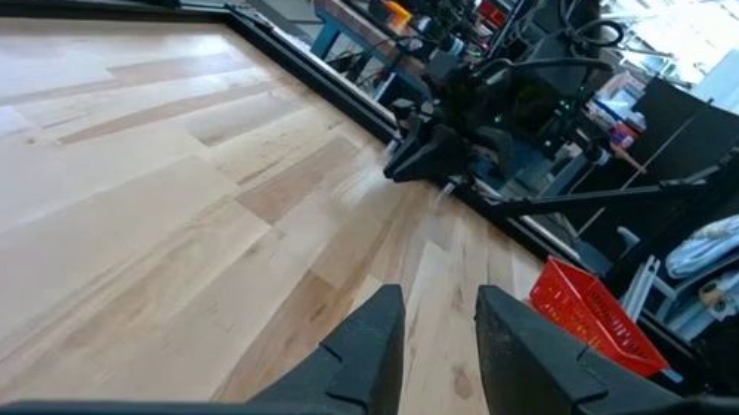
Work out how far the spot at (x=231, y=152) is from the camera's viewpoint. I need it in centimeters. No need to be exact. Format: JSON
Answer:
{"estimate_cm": 45}
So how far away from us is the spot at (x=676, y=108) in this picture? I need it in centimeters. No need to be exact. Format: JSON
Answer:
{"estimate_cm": 349}
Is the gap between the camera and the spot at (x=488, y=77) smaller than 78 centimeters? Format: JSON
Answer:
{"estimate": true}
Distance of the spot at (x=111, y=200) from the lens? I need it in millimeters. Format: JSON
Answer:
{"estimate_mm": 316}
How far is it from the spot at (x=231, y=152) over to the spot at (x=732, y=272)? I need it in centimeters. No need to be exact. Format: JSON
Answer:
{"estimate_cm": 224}
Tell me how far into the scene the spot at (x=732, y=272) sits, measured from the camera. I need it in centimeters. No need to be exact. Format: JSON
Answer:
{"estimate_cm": 191}
